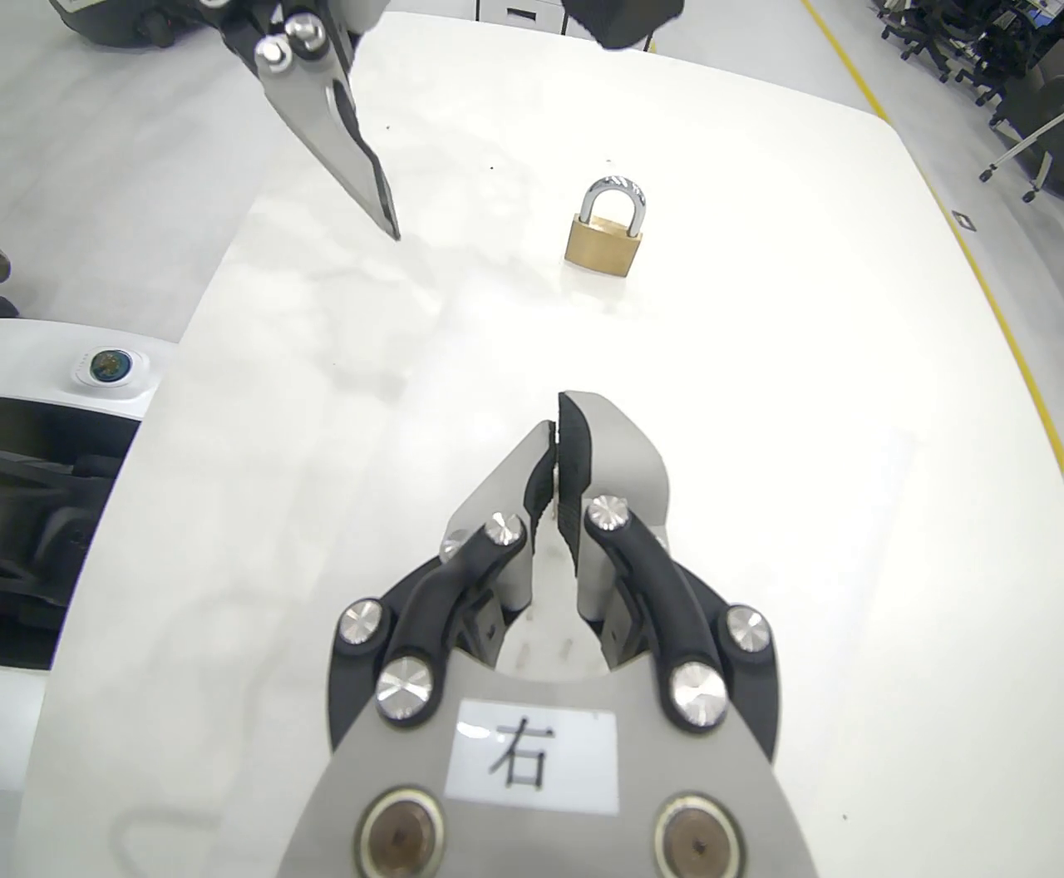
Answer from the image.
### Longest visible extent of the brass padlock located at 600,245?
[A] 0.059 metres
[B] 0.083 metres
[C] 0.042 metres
[A] 0.059 metres

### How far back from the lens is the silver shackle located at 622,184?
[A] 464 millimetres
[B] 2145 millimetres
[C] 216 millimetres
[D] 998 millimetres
[C] 216 millimetres

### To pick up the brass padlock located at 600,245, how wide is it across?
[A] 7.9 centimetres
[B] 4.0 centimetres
[B] 4.0 centimetres

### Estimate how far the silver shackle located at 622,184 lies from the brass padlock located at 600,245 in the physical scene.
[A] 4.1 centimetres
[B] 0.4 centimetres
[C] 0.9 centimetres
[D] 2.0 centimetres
[A] 4.1 centimetres

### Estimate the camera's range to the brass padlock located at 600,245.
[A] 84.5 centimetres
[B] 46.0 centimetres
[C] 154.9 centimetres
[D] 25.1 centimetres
[D] 25.1 centimetres

